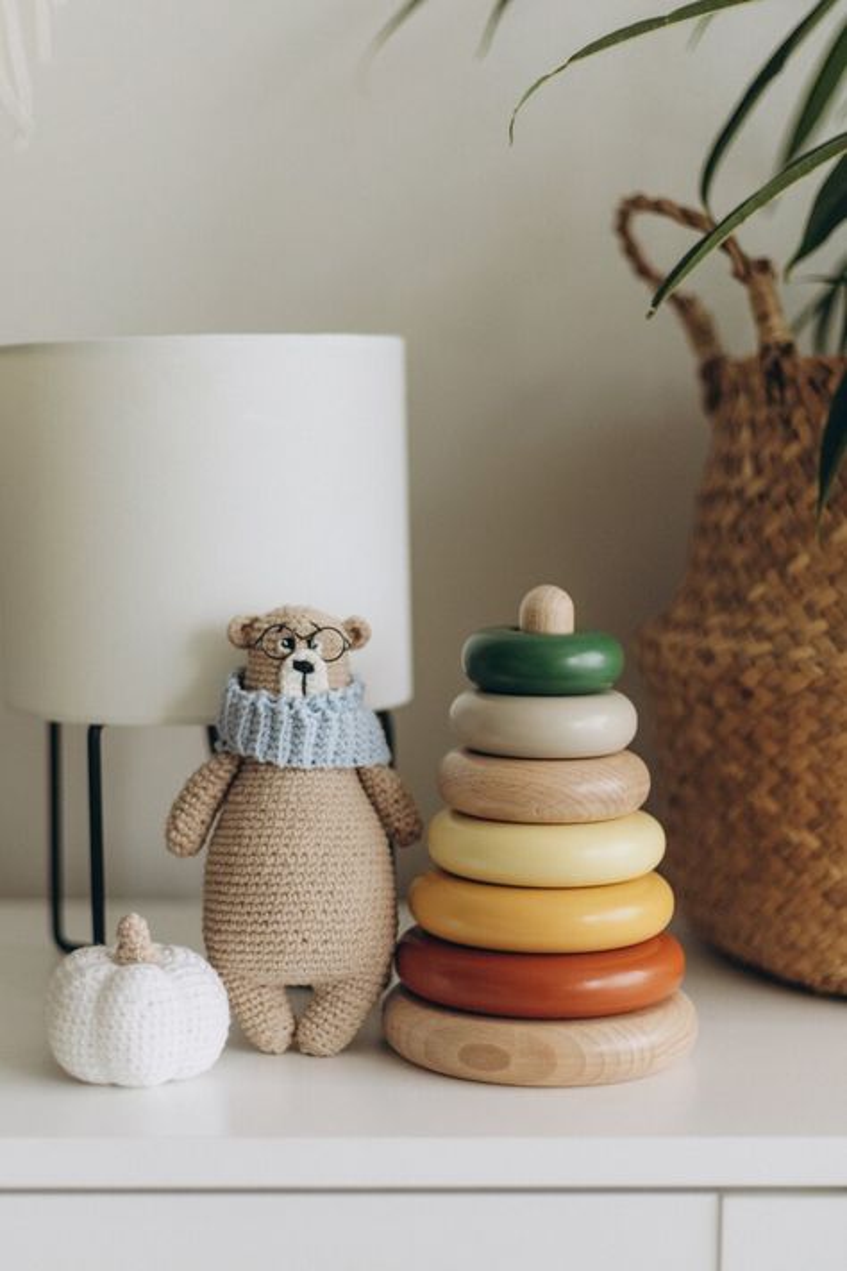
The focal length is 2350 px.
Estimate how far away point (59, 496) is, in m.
1.013
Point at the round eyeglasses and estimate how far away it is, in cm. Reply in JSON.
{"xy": [293, 640], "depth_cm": 98.1}
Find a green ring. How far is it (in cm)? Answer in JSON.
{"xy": [542, 662], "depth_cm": 95.1}
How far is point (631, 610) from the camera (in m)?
1.238
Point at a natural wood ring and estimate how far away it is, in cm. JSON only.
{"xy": [540, 1043], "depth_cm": 93.1}
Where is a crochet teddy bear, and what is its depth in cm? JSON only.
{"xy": [299, 835], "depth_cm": 96.5}
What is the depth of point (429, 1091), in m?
0.934
